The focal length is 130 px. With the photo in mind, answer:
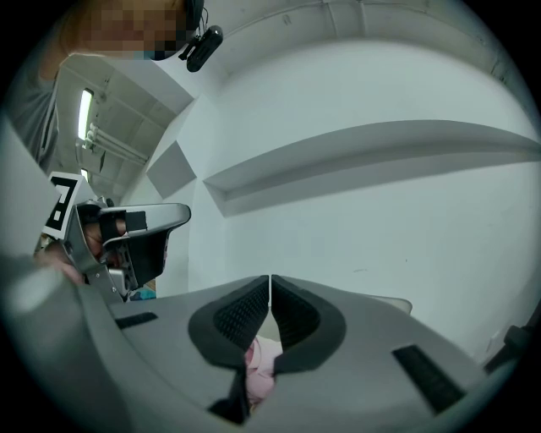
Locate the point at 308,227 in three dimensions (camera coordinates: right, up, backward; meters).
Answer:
(0.142, -0.041, -0.468)

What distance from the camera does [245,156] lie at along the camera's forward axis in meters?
0.465

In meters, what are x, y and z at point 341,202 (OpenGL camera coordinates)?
(0.264, 0.050, -0.432)

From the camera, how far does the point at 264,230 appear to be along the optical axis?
542mm

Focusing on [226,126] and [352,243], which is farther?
[226,126]

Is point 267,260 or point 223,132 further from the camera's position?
point 223,132

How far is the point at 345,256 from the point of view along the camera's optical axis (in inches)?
15.33

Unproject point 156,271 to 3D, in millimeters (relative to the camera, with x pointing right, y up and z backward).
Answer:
(-152, -75, -130)

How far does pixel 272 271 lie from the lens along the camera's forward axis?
485 mm

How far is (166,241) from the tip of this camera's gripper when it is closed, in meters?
0.138

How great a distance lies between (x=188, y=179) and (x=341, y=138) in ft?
2.228

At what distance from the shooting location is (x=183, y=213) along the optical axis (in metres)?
0.139

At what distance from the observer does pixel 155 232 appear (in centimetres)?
10.9

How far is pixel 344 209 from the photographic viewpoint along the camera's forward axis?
1.392 ft

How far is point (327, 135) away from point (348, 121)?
0.091 metres

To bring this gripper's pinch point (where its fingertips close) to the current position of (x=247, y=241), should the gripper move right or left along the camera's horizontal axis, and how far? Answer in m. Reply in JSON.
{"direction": "left", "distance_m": 0.097}

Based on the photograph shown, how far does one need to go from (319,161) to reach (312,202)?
0.588 ft

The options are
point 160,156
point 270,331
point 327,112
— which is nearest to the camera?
point 327,112

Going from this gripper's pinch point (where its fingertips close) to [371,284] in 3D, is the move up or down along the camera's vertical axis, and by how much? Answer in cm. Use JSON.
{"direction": "down", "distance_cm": 17.4}

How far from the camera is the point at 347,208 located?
42.1cm

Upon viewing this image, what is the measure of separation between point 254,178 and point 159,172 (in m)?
0.551

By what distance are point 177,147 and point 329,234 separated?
0.729 metres

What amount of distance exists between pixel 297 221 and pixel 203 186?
45.9 centimetres

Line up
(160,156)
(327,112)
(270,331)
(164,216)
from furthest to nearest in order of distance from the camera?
(160,156)
(270,331)
(327,112)
(164,216)

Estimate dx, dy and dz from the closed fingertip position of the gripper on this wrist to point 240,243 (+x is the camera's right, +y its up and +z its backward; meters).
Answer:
(-0.131, -0.072, -0.473)

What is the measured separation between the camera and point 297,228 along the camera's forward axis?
0.483 metres

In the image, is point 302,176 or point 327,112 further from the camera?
point 302,176
